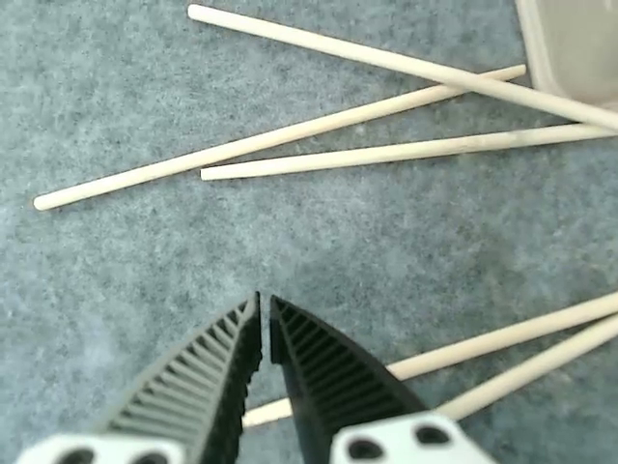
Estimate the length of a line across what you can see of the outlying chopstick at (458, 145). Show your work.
Real size: about 15.2 cm
Edge pixels: (201, 175), (606, 129)
Apparent size = sqrt((606 - 201)^2 + (175 - 129)^2) = 408 px
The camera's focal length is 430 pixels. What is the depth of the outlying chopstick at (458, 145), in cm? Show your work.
Depth = focal length * real size / apparent size = 430 * 15.2 / 408 = 16.0 cm
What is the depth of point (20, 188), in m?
0.176
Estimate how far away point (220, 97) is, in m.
0.174
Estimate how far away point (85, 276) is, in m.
0.167
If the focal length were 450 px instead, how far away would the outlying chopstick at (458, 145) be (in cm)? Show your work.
Depth = focal length * real size / apparent size = 450 * 15.2 / 408 = 16.8 cm
